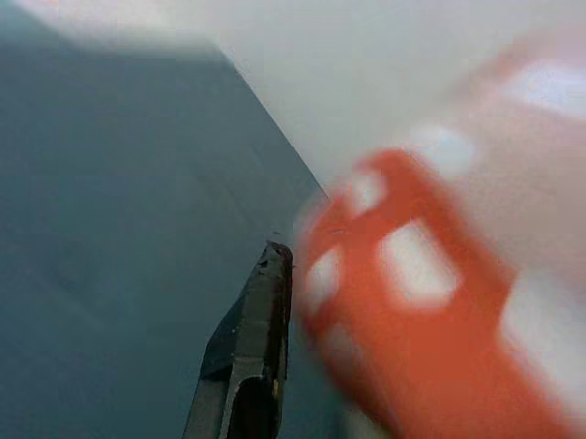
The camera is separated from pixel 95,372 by 218 mm.
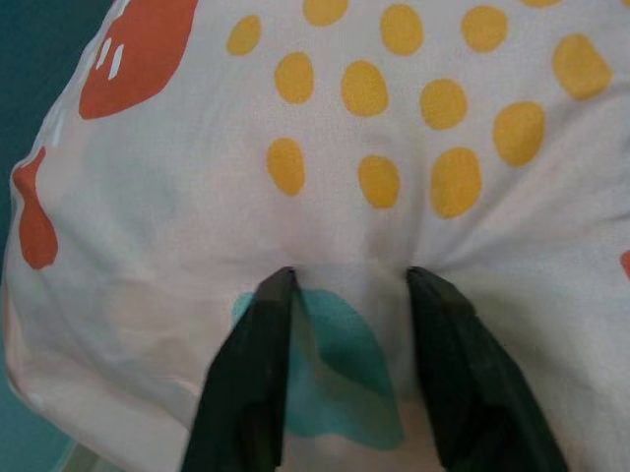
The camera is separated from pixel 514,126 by 92 mm.
